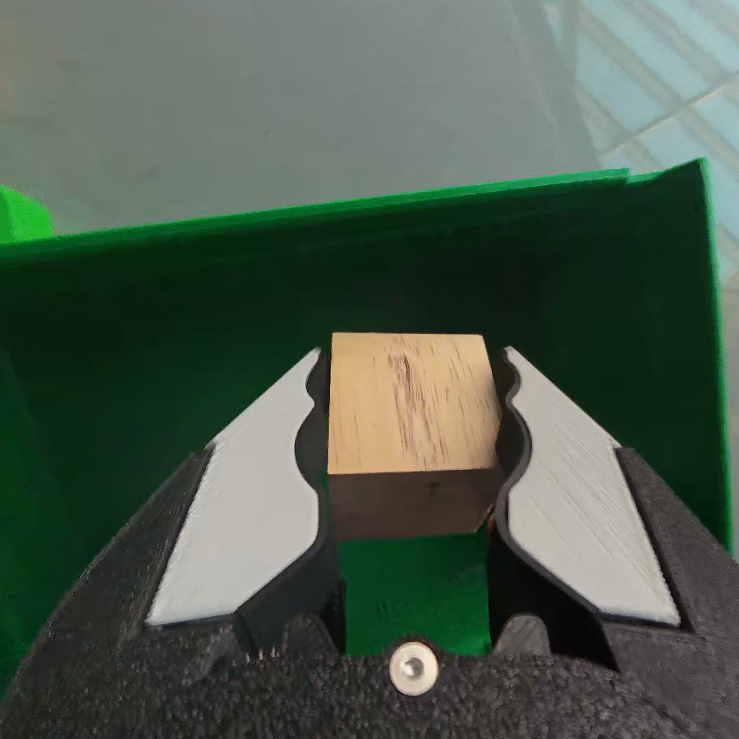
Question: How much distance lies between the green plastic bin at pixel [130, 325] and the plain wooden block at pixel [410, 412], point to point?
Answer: Roughly 152mm.

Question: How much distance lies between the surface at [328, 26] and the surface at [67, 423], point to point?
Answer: Roughly 221mm.

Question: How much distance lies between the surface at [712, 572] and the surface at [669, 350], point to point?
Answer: Roughly 137mm.

